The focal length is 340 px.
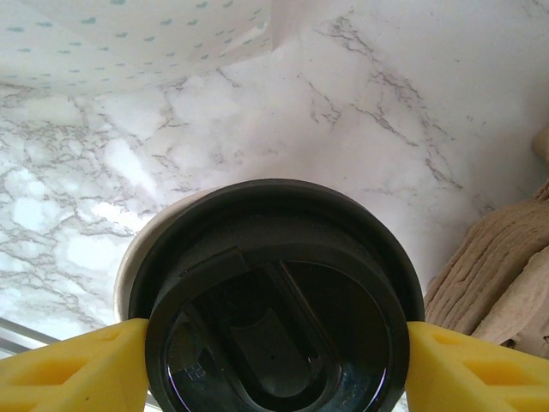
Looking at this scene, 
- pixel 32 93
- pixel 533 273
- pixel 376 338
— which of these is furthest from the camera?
pixel 32 93

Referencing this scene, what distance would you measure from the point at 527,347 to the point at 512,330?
0.219ft

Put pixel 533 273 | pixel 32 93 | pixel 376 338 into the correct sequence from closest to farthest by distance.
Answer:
pixel 376 338 < pixel 533 273 < pixel 32 93

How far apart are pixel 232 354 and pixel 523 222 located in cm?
14.1

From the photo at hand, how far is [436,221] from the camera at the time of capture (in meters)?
0.213

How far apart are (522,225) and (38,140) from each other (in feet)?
0.879

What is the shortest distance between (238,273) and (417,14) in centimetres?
18.8

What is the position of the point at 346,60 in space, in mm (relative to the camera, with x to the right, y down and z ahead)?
(41, -85, 194)

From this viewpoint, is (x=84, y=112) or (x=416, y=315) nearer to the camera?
(x=416, y=315)

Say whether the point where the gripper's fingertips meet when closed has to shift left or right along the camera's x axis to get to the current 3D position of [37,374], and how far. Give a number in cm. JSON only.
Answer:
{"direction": "left", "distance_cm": 4.9}

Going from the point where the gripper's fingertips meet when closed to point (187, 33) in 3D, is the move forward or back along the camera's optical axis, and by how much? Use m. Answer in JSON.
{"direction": "forward", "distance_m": 0.019}

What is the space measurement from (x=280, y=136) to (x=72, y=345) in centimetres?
15.7

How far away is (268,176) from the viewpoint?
21.0 centimetres

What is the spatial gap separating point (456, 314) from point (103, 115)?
0.722 feet

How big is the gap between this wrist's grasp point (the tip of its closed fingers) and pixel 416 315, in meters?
0.040

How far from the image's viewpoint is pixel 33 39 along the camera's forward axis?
9.3 centimetres

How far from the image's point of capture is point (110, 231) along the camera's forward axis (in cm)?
22.0

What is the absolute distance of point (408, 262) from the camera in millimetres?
96

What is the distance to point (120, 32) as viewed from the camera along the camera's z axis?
3.79 inches

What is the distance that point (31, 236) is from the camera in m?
0.222

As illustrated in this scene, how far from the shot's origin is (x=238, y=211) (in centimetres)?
9.4

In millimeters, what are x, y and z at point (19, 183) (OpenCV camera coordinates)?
(-164, -16, 215)

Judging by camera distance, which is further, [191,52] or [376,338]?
[191,52]

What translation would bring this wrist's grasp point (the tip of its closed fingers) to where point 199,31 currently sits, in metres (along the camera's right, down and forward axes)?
(-0.026, -0.095, 0.020)

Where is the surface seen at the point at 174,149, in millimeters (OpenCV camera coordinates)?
(-61, -36, 208)

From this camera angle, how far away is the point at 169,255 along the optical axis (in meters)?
0.092

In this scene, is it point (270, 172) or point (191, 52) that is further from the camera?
point (270, 172)
